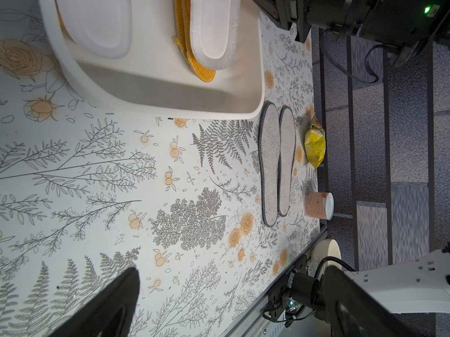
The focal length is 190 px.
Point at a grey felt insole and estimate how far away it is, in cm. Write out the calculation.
Location: (287, 123)
Endpoints: (285, 215), (288, 107)
Size in pixels = √((288 - 285)² + (215 - 107)²) = 108 px
True size ≈ 25.9 cm
Distance = focal length × true size / size in pixels = 190 × 25.9 / 108 = 45.6 cm
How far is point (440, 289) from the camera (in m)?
0.26
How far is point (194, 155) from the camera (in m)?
0.28
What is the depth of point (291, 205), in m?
0.51
